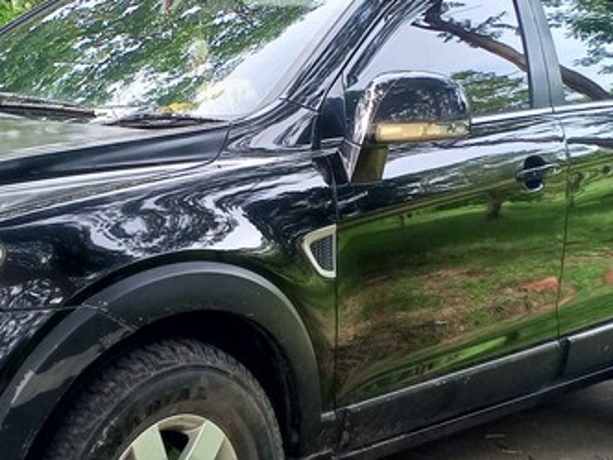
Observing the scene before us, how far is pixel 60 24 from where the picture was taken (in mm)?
3858

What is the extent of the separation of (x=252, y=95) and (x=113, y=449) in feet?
3.40

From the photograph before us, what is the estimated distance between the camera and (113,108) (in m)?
3.16

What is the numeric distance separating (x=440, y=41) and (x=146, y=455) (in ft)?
5.12

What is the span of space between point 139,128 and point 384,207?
64cm

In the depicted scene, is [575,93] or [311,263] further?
[575,93]

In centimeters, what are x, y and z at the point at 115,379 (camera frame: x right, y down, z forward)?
(-39, 30, 246)

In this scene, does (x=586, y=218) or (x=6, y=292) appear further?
(x=586, y=218)

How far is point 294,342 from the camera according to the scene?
283cm

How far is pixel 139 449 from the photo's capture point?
2.52m

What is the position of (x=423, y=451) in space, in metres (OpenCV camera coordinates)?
(0.42, 0.79, 4.40)

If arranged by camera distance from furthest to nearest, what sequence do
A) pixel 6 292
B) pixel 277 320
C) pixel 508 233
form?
pixel 508 233
pixel 277 320
pixel 6 292

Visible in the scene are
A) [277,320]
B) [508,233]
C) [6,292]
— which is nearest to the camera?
[6,292]

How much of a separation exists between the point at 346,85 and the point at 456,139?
355 mm

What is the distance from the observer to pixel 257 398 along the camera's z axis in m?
2.77

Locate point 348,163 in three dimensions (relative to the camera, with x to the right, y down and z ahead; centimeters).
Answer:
(10, -16, 300)

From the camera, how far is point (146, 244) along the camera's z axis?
2531mm

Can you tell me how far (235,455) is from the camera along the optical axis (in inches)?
108

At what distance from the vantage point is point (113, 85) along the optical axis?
330cm

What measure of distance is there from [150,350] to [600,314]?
1921 mm

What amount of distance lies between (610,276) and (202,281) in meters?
1.84

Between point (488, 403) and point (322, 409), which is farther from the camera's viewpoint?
point (488, 403)

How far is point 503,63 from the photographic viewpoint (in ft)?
12.1
